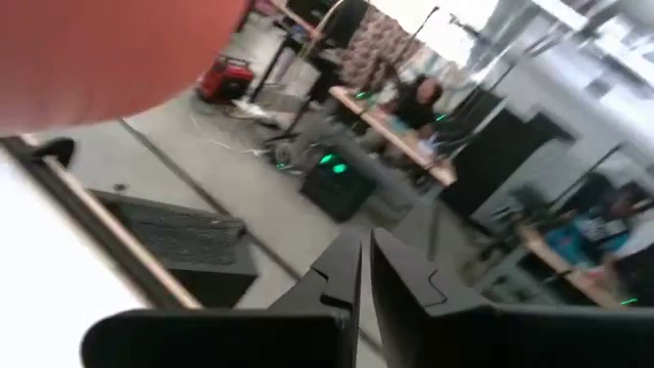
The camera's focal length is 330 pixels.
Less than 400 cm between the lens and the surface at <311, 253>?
yep
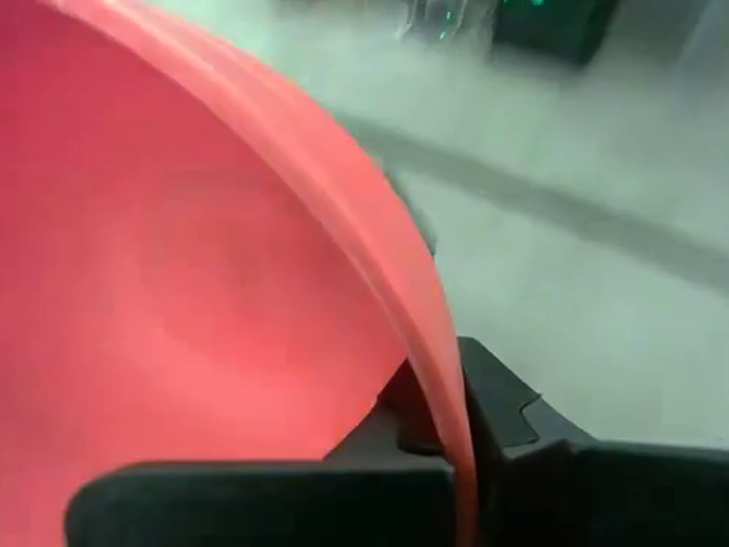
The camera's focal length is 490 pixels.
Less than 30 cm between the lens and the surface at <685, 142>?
nope
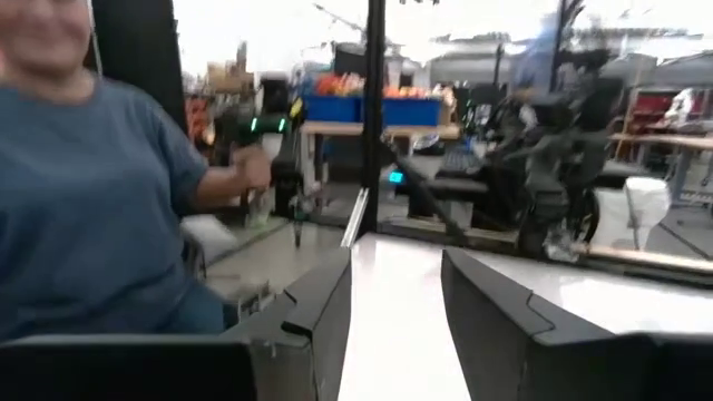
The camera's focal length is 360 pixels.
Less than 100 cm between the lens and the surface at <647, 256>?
yep
